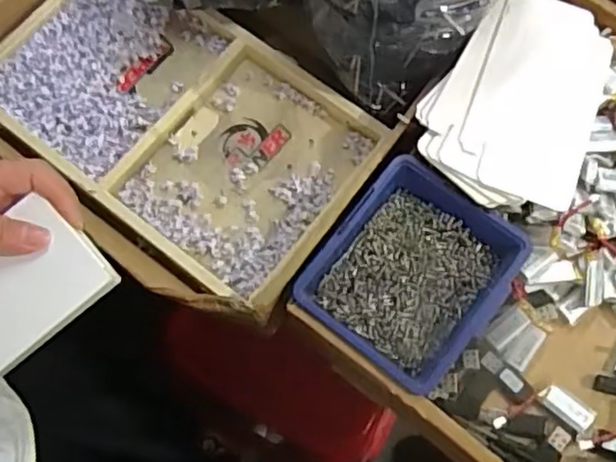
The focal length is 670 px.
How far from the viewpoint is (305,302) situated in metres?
0.484

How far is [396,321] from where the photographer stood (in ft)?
1.643

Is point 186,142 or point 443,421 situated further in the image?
point 186,142

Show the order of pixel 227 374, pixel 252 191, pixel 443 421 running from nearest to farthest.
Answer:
pixel 443 421, pixel 252 191, pixel 227 374

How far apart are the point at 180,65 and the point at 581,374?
428mm

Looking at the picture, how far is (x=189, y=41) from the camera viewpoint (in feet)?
2.005

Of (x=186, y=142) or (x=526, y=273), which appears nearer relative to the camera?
(x=526, y=273)

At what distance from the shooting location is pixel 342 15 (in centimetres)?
51.0

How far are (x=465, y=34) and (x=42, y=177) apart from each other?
0.328 m

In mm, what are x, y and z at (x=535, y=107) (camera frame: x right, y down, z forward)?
(170, -92, 497)

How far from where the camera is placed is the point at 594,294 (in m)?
0.515

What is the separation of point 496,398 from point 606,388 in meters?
0.086

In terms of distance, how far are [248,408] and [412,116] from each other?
18.45 inches

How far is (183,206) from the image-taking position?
559 mm

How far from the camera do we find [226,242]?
0.549 metres

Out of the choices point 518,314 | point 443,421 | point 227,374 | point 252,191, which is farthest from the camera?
point 227,374

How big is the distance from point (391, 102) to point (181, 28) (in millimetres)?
209

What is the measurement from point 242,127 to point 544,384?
32.4 centimetres

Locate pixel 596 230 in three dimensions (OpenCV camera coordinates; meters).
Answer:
(0.225, 0.000, 0.521)

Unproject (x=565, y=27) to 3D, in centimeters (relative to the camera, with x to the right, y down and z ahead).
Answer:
(20.1, -15.9, 52.0)

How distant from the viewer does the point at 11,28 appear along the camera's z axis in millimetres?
593

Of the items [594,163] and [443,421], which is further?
[594,163]

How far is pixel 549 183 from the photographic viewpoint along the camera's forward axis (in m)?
0.480
